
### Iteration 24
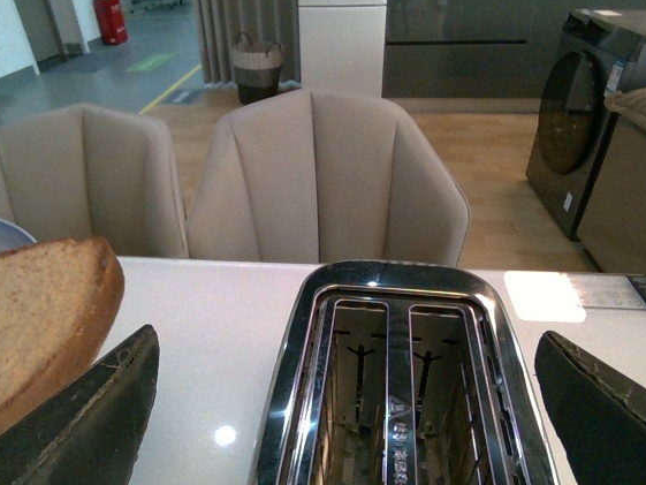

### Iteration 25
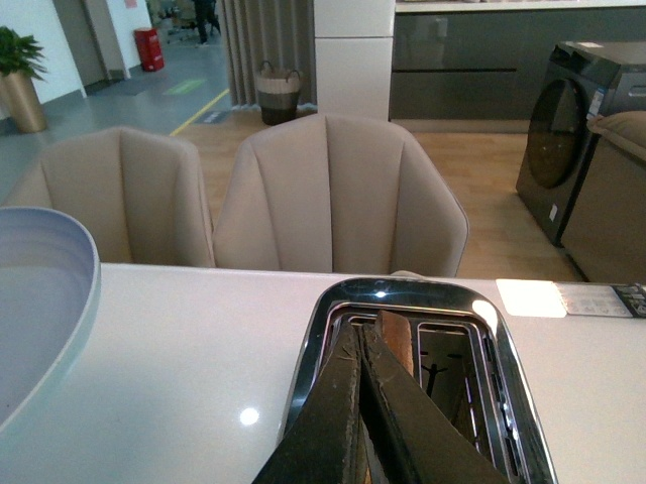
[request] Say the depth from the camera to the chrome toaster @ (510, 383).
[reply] 10.3 in
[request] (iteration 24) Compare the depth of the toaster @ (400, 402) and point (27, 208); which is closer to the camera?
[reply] the toaster @ (400, 402)
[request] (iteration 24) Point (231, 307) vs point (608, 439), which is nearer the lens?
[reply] point (608, 439)
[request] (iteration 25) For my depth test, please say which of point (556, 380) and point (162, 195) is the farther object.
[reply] point (162, 195)
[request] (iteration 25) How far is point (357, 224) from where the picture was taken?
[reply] 34.5 in
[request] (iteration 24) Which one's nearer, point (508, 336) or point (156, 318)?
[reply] point (508, 336)
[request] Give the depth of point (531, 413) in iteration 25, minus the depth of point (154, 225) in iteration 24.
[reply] -20.4 in
